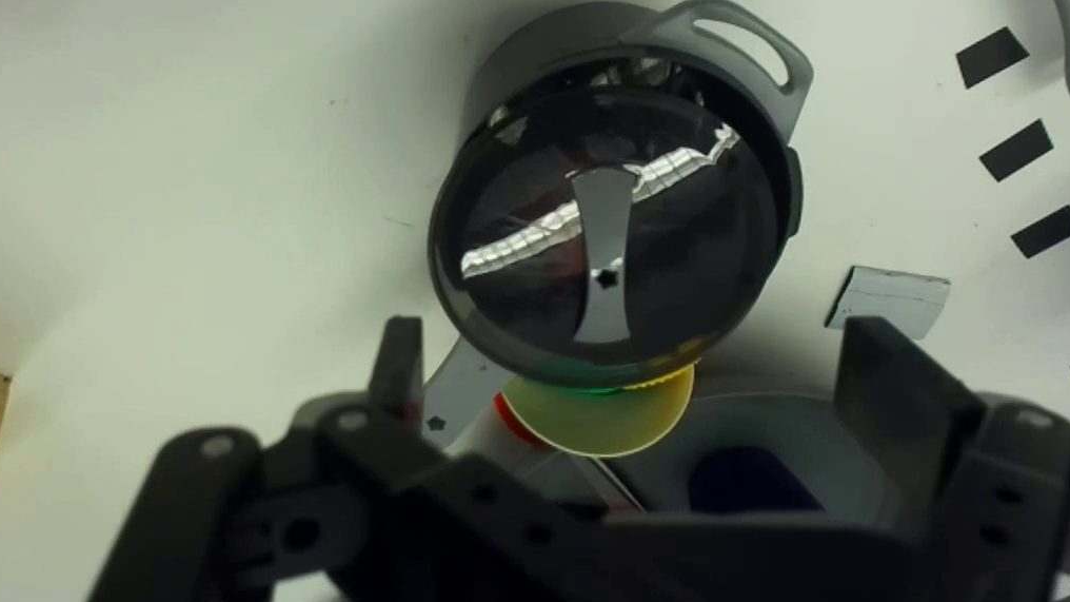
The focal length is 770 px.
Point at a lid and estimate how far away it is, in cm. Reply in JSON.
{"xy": [607, 239], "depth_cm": 24.6}
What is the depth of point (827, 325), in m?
0.385
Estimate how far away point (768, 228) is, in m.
0.251
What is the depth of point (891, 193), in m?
0.352
